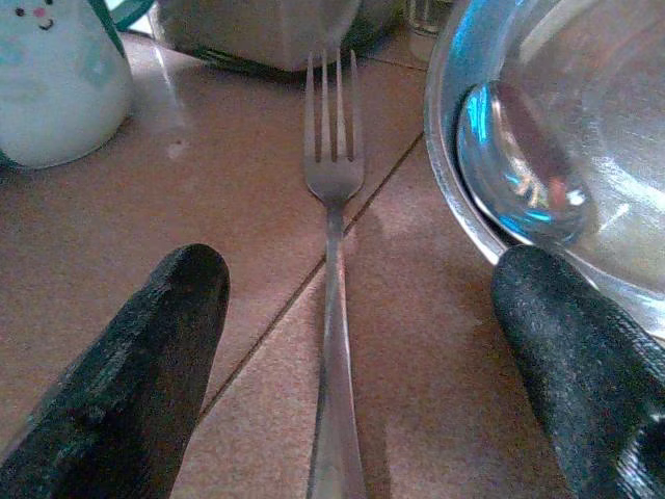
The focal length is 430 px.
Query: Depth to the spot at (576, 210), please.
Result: 11.8 cm
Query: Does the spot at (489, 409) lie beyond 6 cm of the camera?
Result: yes
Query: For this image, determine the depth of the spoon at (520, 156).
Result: 12.1 cm
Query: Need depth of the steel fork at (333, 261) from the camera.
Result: 13.2 cm
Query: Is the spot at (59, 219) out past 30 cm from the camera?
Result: no
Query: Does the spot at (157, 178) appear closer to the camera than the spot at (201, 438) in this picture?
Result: no
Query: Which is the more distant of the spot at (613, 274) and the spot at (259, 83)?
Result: the spot at (259, 83)
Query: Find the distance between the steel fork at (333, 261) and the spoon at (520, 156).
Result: 6.4 cm
